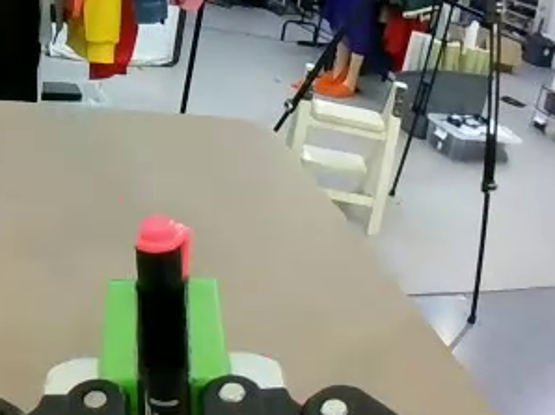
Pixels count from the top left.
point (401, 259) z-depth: 2.7 metres
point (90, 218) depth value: 0.6 metres
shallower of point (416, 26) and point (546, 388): point (546, 388)
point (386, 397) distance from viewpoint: 0.4 metres
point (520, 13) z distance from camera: 6.0 metres
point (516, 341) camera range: 2.3 metres
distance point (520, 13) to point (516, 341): 4.6 metres
